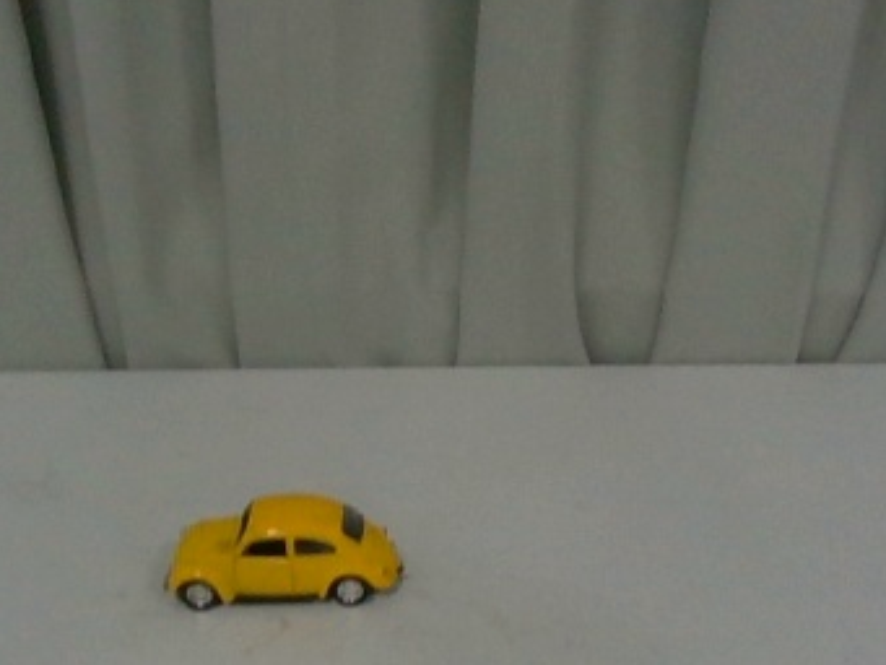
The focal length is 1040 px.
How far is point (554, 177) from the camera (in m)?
0.614
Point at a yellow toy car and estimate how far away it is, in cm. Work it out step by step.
Location: (294, 546)
Edges: (174, 554), (394, 546)
Apparent size = √((394 − 174)² + (554 − 546)²) = 220 px
Actual size ≈ 10.6 cm
Distance from the camera = focal length × actual size / apparent size = 1040 × 10.6 / 220 = 50.1 cm
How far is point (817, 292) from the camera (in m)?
0.676
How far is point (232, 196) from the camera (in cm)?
62.1
